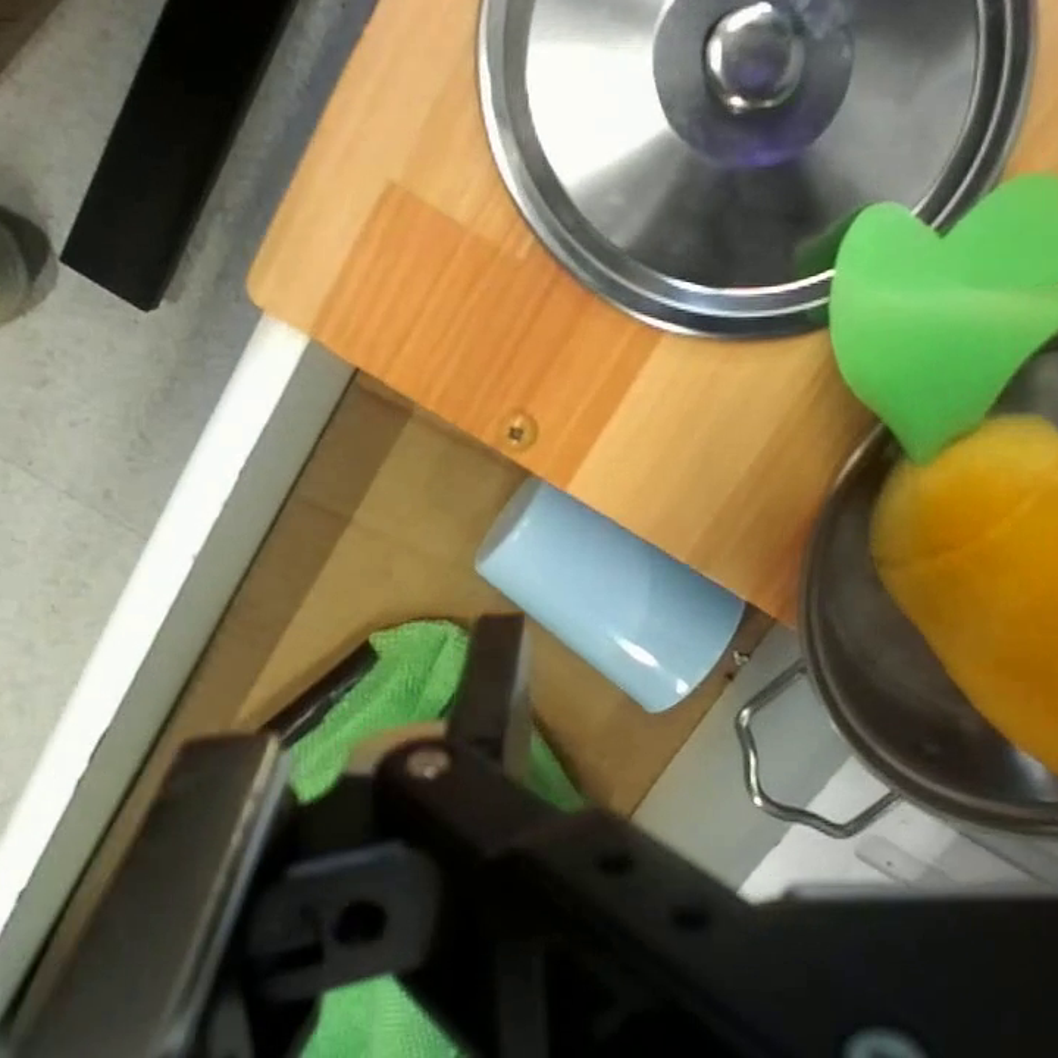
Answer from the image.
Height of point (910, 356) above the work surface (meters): 0.025
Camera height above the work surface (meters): 0.212
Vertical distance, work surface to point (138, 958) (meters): 0.149
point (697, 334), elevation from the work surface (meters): 0.000
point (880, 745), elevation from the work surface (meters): 0.019
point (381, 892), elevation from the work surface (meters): 0.129
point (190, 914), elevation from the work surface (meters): 0.143
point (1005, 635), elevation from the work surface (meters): 0.042
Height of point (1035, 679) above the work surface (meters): 0.045
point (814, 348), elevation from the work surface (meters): 0.000
